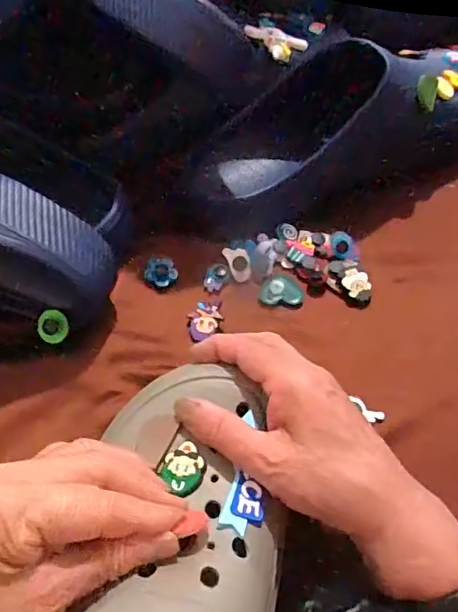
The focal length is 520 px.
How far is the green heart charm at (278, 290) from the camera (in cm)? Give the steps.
Edges: (258, 294), (304, 294)
Real size: about 3.5 cm
Size in the image = 304 - 258 = 46 px
Distance = focal length * real size / size in the image = 520 * 3.5 / 46 = 39.6 cm
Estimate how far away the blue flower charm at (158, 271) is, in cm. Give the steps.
Edges: (142, 273), (178, 273)
Real size: about 2.9 cm
Size in the image = 178 - 142 = 36 px
Distance = focal length * real size / size in the image = 520 * 2.9 / 36 = 41.9 cm
